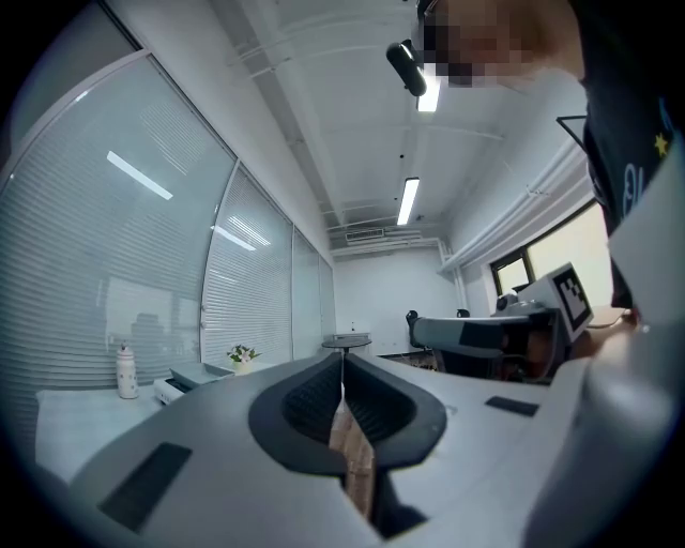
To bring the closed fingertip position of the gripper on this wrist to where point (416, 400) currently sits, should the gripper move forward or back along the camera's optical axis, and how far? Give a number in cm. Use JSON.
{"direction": "back", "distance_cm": 5.9}

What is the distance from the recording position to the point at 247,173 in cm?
122.2

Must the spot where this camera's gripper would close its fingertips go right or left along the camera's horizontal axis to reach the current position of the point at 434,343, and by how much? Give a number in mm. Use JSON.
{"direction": "right", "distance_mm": 68}

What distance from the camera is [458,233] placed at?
10.900 feet

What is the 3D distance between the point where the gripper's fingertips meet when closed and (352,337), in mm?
3715

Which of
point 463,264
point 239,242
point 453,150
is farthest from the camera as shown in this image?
point 463,264

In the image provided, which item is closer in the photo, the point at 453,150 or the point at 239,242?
the point at 239,242

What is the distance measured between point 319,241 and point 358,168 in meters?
1.551

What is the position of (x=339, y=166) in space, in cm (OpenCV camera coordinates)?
(-4.7, -184.6, 246.9)

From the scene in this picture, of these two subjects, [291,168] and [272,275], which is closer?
[272,275]

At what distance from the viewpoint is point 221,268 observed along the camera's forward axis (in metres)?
0.924

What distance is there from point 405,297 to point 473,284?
1670 mm

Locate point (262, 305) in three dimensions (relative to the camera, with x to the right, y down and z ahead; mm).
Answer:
(-700, 278, 1320)

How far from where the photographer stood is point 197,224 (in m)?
0.747

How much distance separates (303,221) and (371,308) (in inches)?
101.69

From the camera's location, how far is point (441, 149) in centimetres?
197.3

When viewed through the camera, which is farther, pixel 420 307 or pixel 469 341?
pixel 420 307

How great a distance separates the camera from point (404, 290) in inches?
152.93

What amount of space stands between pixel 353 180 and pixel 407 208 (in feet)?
3.677

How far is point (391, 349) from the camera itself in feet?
11.655

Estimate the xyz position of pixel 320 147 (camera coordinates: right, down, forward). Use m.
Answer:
(-0.320, -1.854, 1.992)

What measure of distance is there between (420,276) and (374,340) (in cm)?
199.1

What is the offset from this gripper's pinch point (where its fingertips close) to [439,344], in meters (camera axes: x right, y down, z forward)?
(0.071, 0.004, 0.005)

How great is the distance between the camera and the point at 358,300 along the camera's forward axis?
13.020ft

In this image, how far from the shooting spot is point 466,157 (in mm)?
2037

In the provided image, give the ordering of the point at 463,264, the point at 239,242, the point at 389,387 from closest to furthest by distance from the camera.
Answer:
the point at 389,387
the point at 239,242
the point at 463,264

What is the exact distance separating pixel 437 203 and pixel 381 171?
5.333 ft
